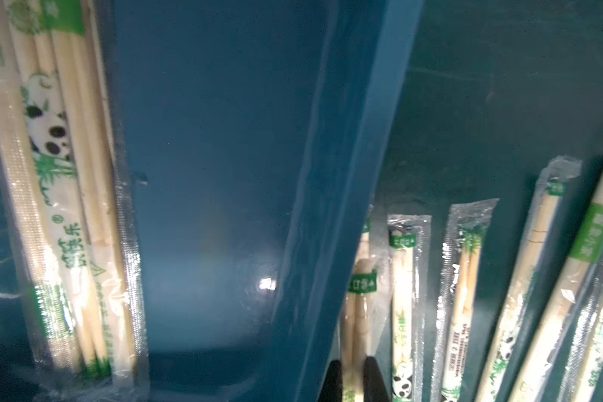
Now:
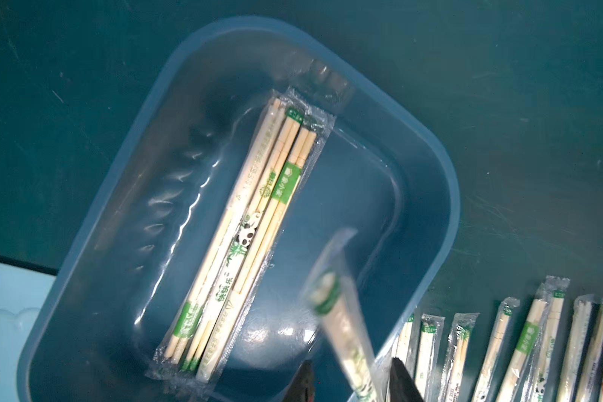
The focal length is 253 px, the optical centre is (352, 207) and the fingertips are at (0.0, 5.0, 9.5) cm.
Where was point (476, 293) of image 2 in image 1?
[490, 163]
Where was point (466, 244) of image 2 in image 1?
[460, 56]
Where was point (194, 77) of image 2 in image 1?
out of view
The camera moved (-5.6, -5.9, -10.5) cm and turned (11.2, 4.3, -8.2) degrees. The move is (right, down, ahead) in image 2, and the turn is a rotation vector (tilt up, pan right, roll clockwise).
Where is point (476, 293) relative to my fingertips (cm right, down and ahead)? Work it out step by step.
Match in image 1: (490, 163)
Lens distortion: small, but non-square pixels can throw off triangulation
Depth ≈ 22.4 cm
Right of the camera ≈ 10.9 cm
Down from the camera ≈ 7.1 cm
Offset = (right, down, depth) - fingertips = (10.9, 7.1, 22.4) - (0.0, 5.0, 9.5) = (10.9, 2.1, 12.9) cm
If I closed now, would that point be between the fingertips? no
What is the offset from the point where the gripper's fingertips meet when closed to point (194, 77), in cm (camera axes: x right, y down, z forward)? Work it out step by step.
Match in image 1: out of view, so can't triangulate
Depth ≈ 12.8 cm
Right of the camera ≈ -8.0 cm
Down from the camera ≈ -6.2 cm
Offset = (right, down, depth) - fingertips = (-8.0, -6.2, 12.8) - (0.0, 5.0, 9.5) = (-8.0, -11.2, 3.3) cm
If I closed now, would that point be between the fingertips? no
